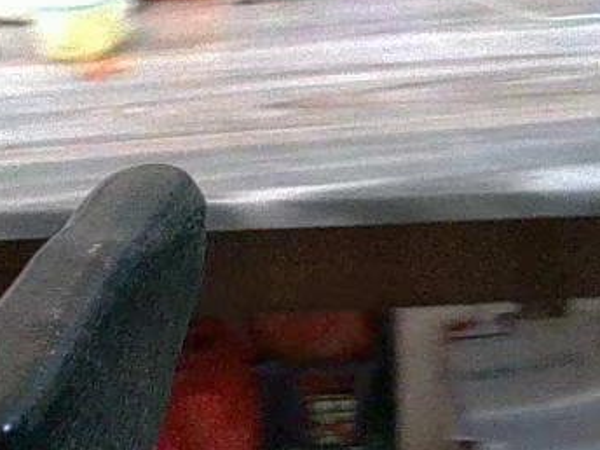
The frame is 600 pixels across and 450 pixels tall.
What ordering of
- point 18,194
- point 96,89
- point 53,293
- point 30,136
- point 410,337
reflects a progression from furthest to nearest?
point 410,337
point 96,89
point 30,136
point 18,194
point 53,293

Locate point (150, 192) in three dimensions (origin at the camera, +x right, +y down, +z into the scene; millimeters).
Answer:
(-19, -4, 93)

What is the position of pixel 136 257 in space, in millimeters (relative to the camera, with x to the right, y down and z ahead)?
(-17, 3, 79)

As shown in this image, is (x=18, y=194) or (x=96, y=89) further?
(x=96, y=89)

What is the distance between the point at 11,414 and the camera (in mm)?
61

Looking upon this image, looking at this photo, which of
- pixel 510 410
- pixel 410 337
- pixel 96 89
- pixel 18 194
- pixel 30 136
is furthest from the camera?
pixel 410 337

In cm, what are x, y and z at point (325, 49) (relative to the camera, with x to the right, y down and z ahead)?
(1.9, -13.3, 53.2)

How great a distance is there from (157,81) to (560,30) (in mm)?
322

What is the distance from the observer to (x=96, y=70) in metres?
0.516

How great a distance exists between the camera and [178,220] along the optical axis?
0.303 feet

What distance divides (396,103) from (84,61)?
24.4cm

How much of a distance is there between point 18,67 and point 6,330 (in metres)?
0.512

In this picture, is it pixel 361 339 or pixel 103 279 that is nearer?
pixel 103 279

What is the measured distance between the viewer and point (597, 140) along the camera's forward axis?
0.365 metres

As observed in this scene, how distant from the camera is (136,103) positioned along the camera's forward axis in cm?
45.3

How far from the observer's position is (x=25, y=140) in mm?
412

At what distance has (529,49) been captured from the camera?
0.507 meters

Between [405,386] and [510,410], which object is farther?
[405,386]

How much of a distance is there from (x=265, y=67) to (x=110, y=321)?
1.471 feet

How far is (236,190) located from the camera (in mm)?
341

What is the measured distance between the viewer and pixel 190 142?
39.5 centimetres

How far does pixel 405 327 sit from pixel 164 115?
0.592 m
